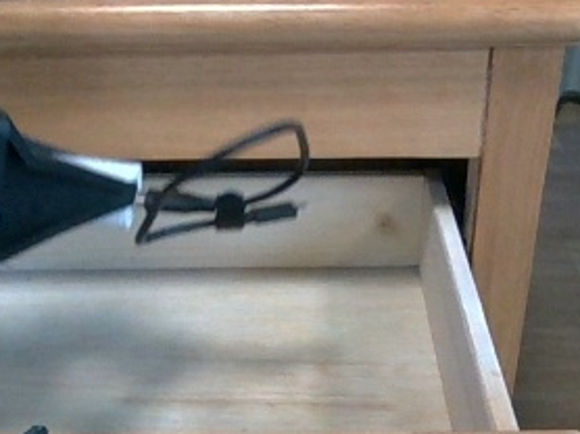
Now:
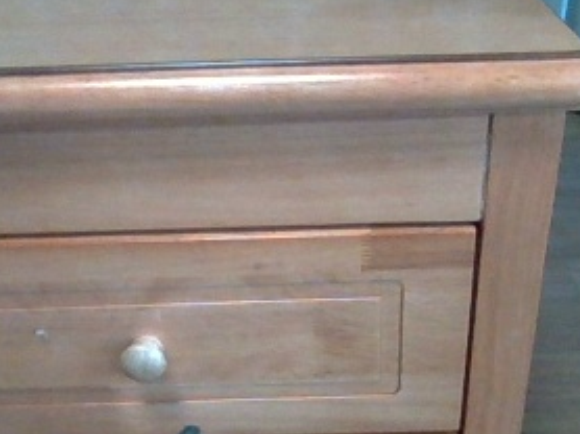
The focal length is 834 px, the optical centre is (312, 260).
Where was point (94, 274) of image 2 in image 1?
hidden
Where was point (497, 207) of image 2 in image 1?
[496, 143]
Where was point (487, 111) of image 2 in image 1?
[487, 44]
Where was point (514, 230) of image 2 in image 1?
[511, 167]
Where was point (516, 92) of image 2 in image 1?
[516, 25]
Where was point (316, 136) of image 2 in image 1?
[320, 67]
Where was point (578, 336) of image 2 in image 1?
[575, 313]
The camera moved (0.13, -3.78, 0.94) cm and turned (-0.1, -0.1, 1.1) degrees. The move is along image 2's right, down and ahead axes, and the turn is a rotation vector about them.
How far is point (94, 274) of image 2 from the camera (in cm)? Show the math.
In image 1: hidden, so can't triangulate
Estimated depth ≈ 45.2 cm
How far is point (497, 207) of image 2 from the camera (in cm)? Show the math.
In image 1: (496, 143)
Lens distortion: small
Without the rotation = (496, 143) rotated by (0.1, 0.1, -1.1) degrees = (495, 138)
Parallax in y = 138 - 207 = -69 px
Pixels from centre = 138 - 260 = -122 px
Depth = (focal length · move down - pixels from centre · move ahead) / parallax = (834 · (-3.78) - (-122) · 0.94) / (-69) = (-3152.52 - (-114.68)) / (-69) = -3037.84 / (-69) = 44.0 cm
